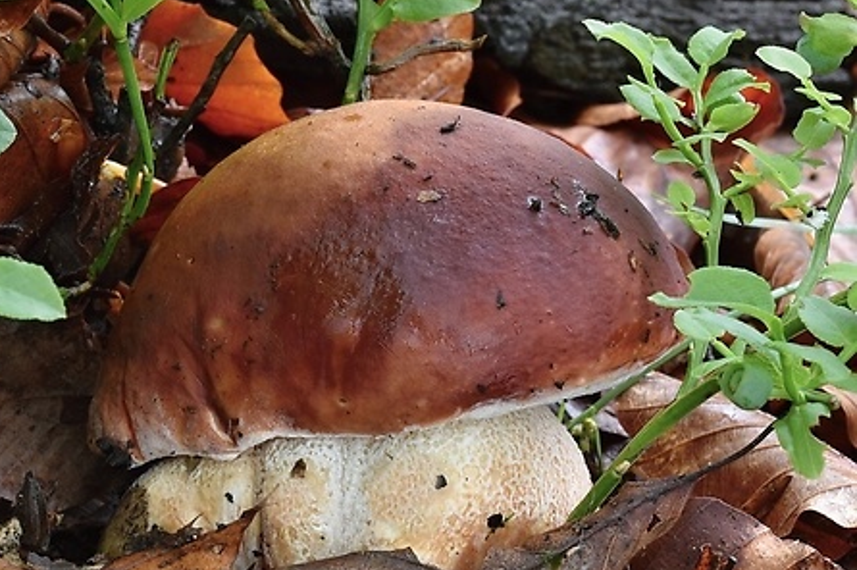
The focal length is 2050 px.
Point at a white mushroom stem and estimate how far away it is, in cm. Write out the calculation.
Pixel: (380, 492)
Edge pixels: (122, 507), (588, 476)
Span in pixels = √((588 − 122)² + (507 − 476)²) = 467 px
Actual span ≈ 9.2 cm
Depth = focal length × actual span / span in pixels = 2050 × 9.2 / 467 = 40.4 cm
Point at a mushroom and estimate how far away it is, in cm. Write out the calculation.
Pixel: (380, 337)
Edge pixels: (91, 441), (657, 233)
Span in pixels = √((657 − 91)² + (441 − 233)²) = 603 px
Actual span ≈ 11.3 cm
Depth = focal length × actual span / span in pixels = 2050 × 11.3 / 603 = 38.4 cm
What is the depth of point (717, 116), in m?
0.40
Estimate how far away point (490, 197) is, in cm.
37.7
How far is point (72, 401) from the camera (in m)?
0.45
